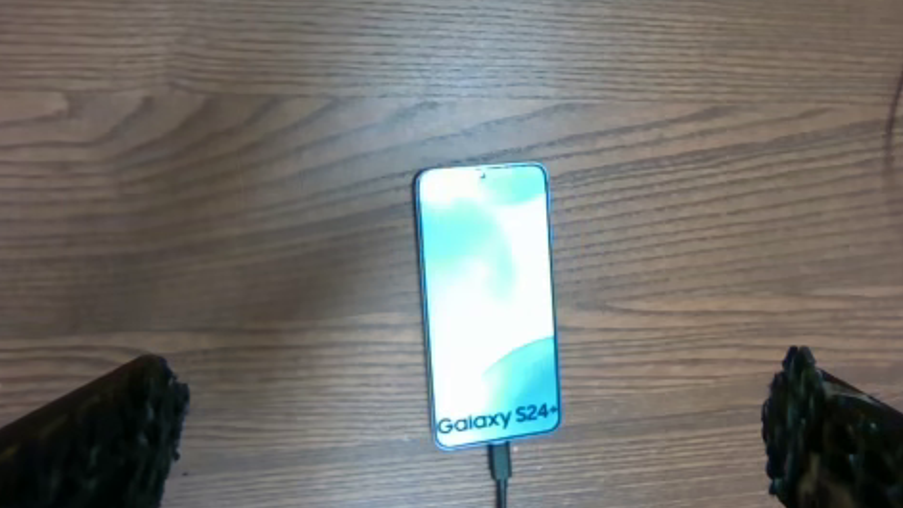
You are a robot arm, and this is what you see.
From where the picture was taken, the phone at column 484, row 202 is about 348 millimetres away.
For the phone at column 484, row 202, the width is 73 millimetres.
Along its longest axis, the phone at column 484, row 202 measures 157 millimetres.
